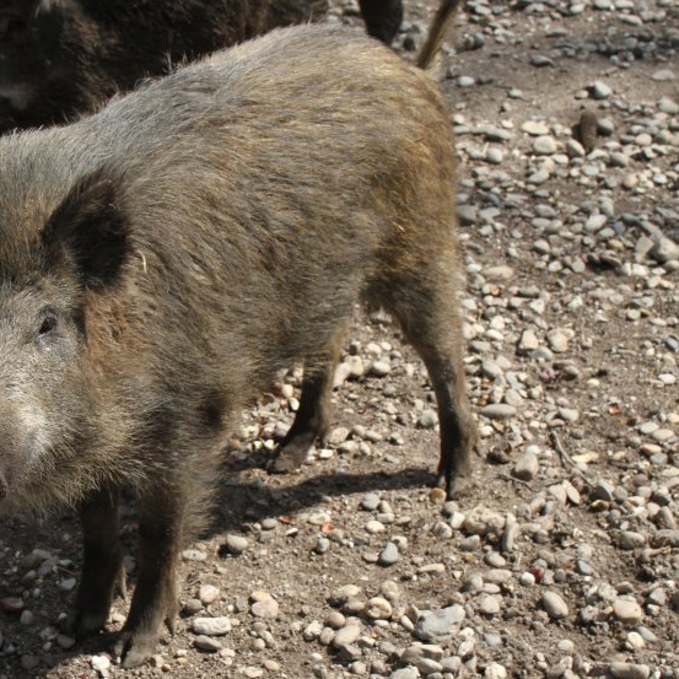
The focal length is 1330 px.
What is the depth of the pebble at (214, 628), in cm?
454.3
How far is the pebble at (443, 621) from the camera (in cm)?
448.8
